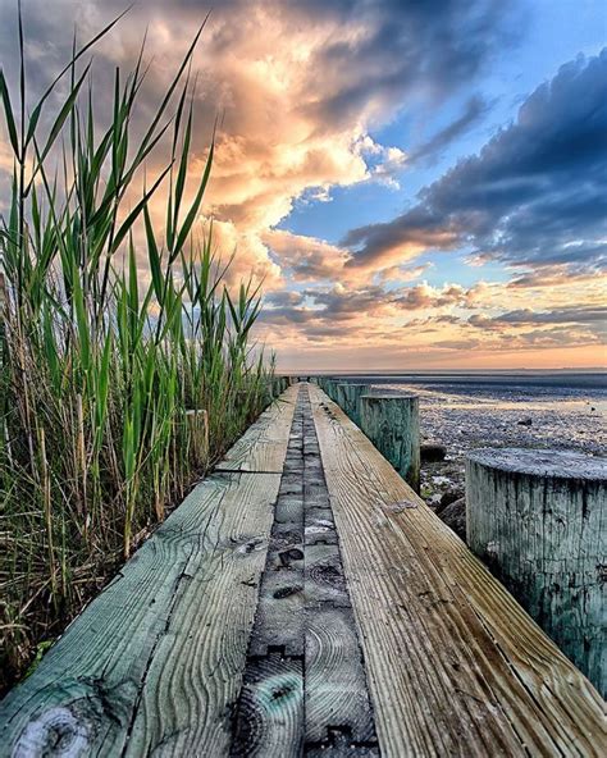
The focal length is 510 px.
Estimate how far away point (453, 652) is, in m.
0.83
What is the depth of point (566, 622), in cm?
100.8
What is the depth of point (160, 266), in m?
1.39
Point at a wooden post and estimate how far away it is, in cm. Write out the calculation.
Pixel: (395, 430)
Endpoints: (378, 395), (418, 491)
Size in pixels = √((418 - 378)² + (491 - 395)²) = 104 px
Actual size ≈ 47.0 cm
Depth = focal length × actual size / size in pixels = 510 × 47.0 / 104 = 230.5 cm
